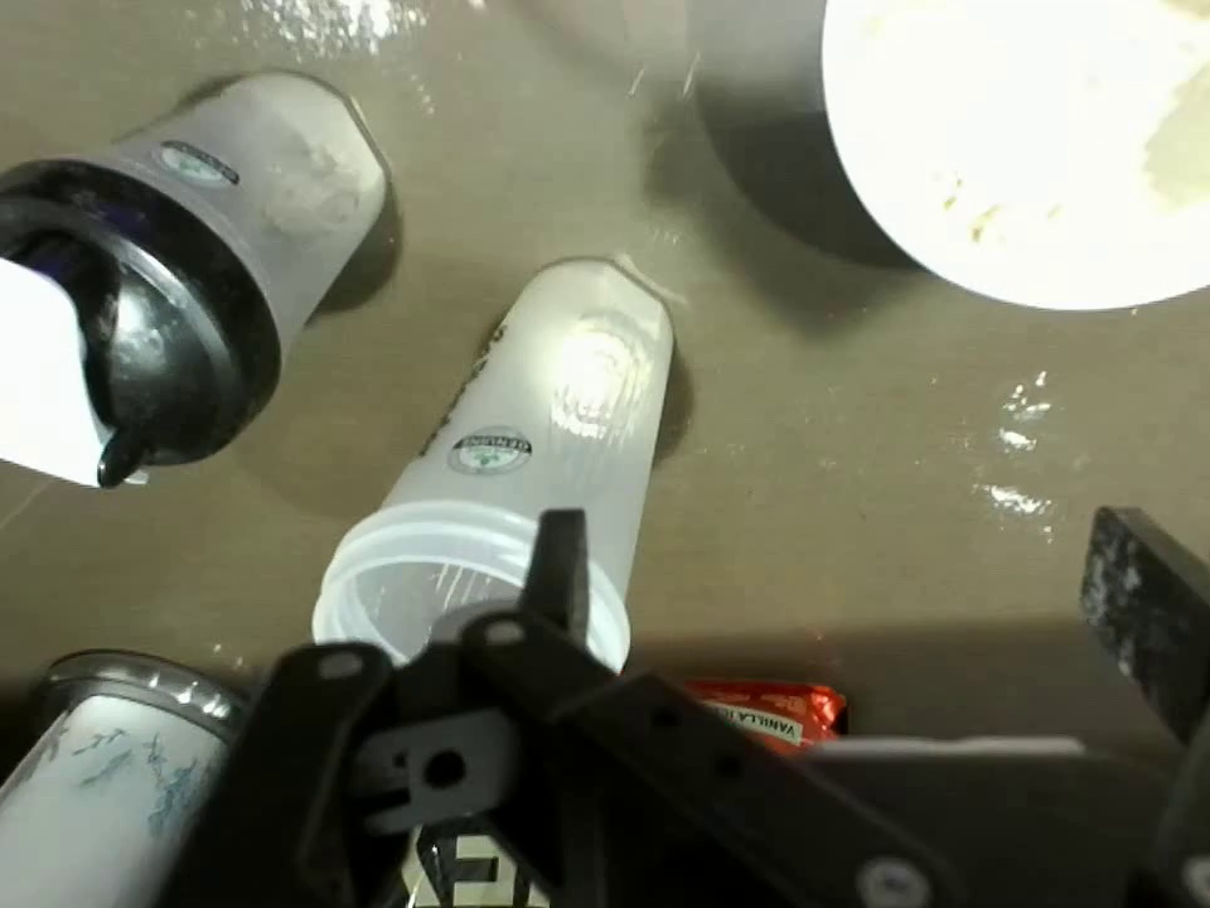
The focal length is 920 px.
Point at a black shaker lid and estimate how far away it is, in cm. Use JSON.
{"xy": [85, 228], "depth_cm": 23.8}
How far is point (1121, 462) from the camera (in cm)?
41.6
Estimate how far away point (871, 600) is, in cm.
49.4
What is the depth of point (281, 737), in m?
0.10
